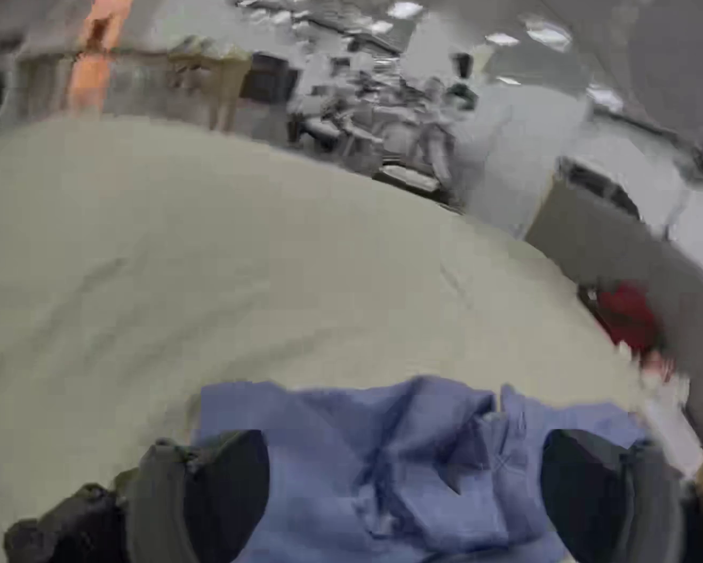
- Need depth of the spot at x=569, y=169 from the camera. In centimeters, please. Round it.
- The depth is 221 cm.
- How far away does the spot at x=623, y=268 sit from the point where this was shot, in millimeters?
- Depth: 752 mm.
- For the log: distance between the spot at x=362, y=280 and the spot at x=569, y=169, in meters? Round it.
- Looks like 2.88 m.
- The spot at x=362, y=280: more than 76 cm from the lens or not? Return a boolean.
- false
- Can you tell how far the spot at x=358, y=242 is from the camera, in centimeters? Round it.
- 51 cm, roughly.
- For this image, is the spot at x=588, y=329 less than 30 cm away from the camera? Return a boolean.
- false
